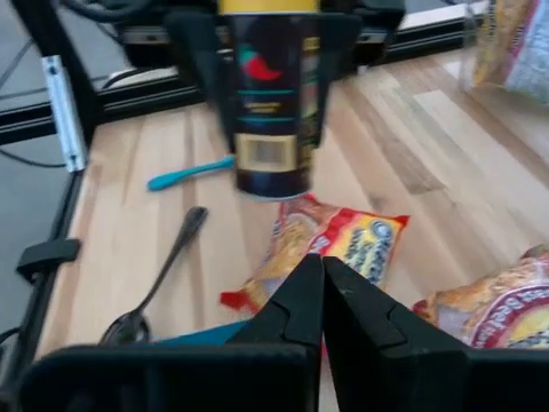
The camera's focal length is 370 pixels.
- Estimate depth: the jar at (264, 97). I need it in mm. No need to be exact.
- Looks like 188 mm.
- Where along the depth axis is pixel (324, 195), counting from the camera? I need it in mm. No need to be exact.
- Pixel (324, 195) sits about 401 mm away.
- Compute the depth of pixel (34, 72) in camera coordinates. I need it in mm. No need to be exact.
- It's about 2896 mm away.
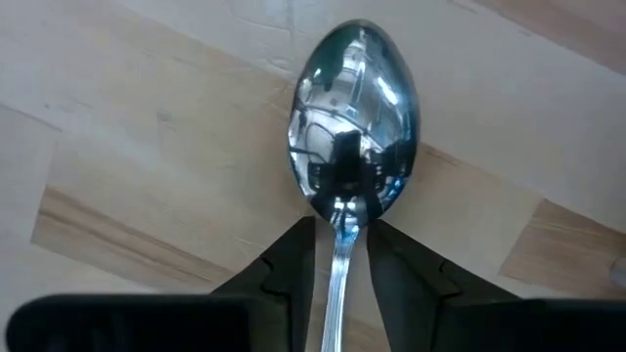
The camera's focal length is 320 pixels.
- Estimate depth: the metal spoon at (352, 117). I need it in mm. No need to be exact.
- Looks like 87 mm.
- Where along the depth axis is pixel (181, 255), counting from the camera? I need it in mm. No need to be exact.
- Pixel (181, 255) sits about 107 mm away.
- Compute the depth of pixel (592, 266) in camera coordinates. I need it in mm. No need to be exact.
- It's about 108 mm away.
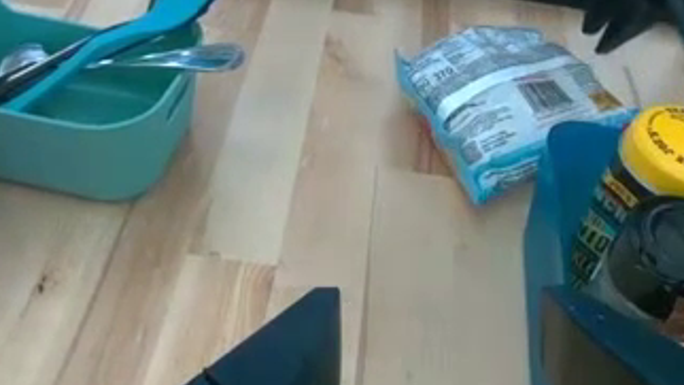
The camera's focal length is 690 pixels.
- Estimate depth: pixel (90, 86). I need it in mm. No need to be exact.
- Looks like 410 mm.
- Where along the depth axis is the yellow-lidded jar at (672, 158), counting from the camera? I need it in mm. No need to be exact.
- The yellow-lidded jar at (672, 158) sits about 249 mm away.
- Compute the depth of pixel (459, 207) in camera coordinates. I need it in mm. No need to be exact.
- It's about 378 mm away.
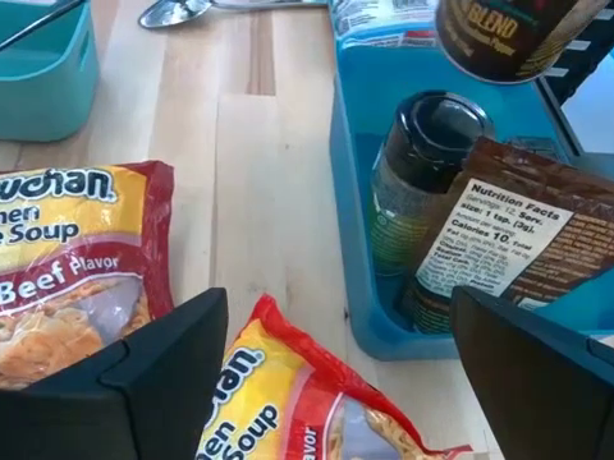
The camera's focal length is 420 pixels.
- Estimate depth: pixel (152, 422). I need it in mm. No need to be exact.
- Looks like 65 mm.
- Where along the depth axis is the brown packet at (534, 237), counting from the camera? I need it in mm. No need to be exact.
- The brown packet at (534, 237) sits about 167 mm away.
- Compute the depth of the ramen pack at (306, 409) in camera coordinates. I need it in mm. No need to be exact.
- It's about 172 mm away.
